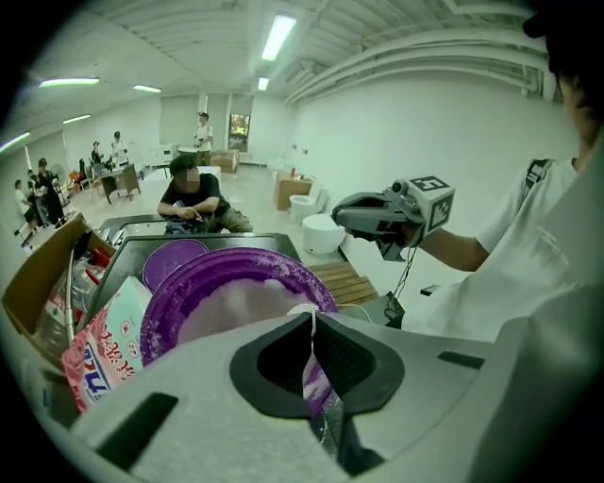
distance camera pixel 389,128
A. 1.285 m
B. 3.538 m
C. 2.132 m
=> A.
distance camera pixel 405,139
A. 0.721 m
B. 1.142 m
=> B.
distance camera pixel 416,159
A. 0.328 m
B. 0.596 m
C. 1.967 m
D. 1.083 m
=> D.
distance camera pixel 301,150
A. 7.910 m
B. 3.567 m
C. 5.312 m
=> B.
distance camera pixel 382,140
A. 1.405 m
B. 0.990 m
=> A.
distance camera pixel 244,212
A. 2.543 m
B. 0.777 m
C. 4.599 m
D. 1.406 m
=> A.
